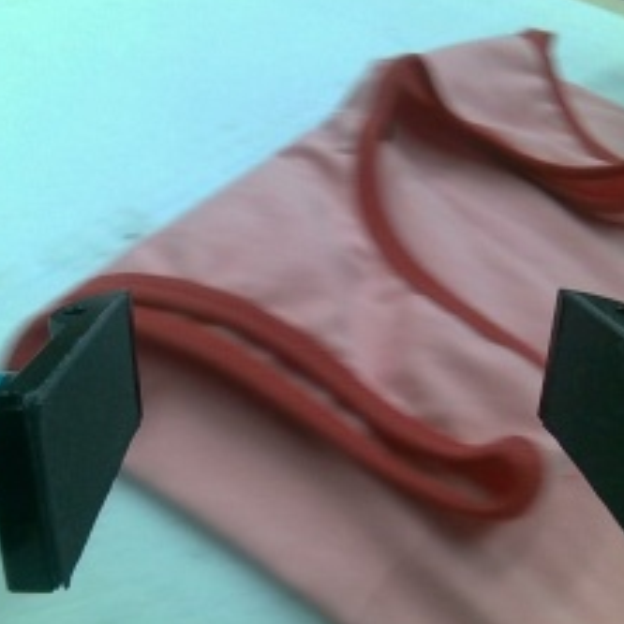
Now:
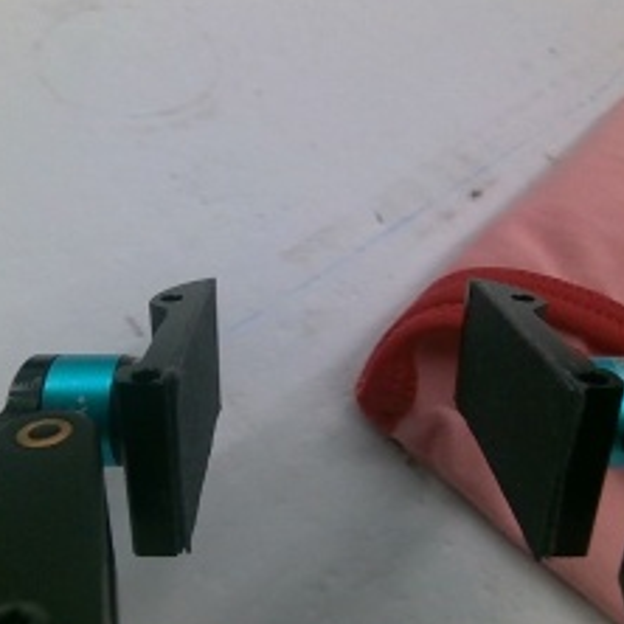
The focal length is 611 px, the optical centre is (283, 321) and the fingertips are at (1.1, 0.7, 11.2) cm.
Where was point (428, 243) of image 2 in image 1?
[79, 274]
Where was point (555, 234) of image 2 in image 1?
[168, 247]
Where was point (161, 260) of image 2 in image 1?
out of view
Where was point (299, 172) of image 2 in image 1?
out of view
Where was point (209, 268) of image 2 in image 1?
out of view
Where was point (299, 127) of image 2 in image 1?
out of view
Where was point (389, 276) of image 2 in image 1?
[39, 302]
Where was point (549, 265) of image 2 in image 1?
[156, 267]
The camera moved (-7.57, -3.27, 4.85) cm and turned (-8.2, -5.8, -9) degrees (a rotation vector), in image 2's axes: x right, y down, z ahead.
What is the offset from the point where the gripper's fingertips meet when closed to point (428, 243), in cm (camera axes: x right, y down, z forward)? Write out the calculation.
Same point in image 1: (79, 274)
Lens distortion: small
Corrected for the turn = (79, 274) rotated by (8.2, 5.8, 9) degrees = (158, 161)
Parallax in x = 158 - 428 = -270 px
Pixels from centre = 158 - 283 = -125 px
Depth = (focal length * move right - pixels from centre * move ahead) / parallax = (611 * (-7.57) - (-125) * 4.85) / (-270) = (-4625.27 - (-606.25)) / (-270) = -4019.02 / (-270) = 14.9 cm
Right of the camera = (x - centre x) * depth / focal length = (428 - 283) * 14.9 / 611 = 3.5 cm
Down from the camera = (y - centre y) * depth / focal length = (243 - 321) * 14.9 / 611 = -1.9 cm
Offset = (right, down, depth) - fingertips = (3.5, -1.9, 14.9) - (1.1, 0.7, 11.2) = (2.4, -2.6, 3.7) cm
If I closed now, would that point be between the fingertips? no
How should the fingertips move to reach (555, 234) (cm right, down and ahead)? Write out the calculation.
Same point in image 1: (168, 247)
Lens distortion: small
Corrected for the turn = (168, 247) rotated by (8.2, 5.8, 9) degrees = (249, 145)
Parallax in x = 249 - 555 = -306 px
Pixels from centre = 249 - 283 = -34 px
Depth = (focal length * move right - pixels from centre * move ahead) / parallax = (611 * (-7.57) - (-34) * 4.85) / (-306) = (-4625.27 - (-164.9)) / (-306) = -4460.37 / (-306) = 14.6 cm
Right of the camera = (x - centre x) * depth / focal length = (555 - 283) * 14.6 / 611 = 6.5 cm
Down from the camera = (y - centre y) * depth / focal length = (234 - 321) * 14.6 / 611 = -2.1 cm
Offset = (right, down, depth) - fingertips = (6.5, -2.1, 14.6) - (1.1, 0.7, 11.2) = (5.4, -2.8, 3.4) cm
If I closed now, would that point be between the fingertips? no
